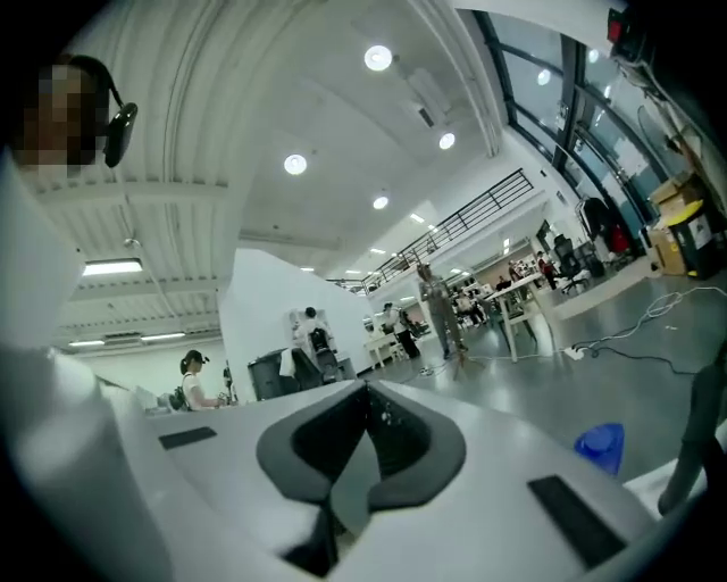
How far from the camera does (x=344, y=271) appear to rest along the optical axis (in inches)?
377.62

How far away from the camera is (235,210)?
53.42 inches

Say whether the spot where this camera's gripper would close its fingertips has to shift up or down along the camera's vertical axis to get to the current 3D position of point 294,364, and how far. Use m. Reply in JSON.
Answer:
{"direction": "down", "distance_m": 0.683}

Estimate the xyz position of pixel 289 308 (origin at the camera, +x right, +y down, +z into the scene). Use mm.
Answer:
(-1586, 291, 3311)

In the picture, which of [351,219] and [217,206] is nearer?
[217,206]

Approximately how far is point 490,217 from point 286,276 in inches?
232.98

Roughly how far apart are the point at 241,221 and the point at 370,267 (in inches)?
341.90

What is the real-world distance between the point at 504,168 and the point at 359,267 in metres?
7.981

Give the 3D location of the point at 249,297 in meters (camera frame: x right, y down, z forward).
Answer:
(-2.063, 0.050, 2.668)

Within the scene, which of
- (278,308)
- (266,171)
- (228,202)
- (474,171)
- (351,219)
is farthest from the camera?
(351,219)

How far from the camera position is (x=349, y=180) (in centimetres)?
484.4

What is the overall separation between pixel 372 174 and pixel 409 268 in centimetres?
344.4

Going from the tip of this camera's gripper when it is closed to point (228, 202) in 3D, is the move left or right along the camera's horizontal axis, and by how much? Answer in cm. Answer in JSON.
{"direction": "left", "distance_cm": 129.6}

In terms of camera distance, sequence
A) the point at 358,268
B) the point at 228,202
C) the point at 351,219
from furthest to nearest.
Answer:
the point at 358,268 → the point at 351,219 → the point at 228,202

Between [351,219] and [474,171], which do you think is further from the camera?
[351,219]

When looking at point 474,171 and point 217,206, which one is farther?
point 474,171

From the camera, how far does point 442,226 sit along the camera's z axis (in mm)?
5795

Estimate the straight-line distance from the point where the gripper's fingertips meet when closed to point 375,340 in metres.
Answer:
4.642

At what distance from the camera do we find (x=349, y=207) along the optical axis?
19.513 ft

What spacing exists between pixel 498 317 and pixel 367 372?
3262 millimetres

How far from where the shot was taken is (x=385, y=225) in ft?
23.246

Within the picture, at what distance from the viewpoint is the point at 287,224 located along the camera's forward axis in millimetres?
5743

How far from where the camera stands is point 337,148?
148.53 inches

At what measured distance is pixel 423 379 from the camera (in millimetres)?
2302

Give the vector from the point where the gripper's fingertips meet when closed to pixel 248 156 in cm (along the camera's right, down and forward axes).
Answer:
(-92.7, -114.1, 86.2)

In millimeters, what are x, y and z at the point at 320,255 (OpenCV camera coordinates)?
(-2238, -1907, 8072)

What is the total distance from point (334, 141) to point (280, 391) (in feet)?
17.954
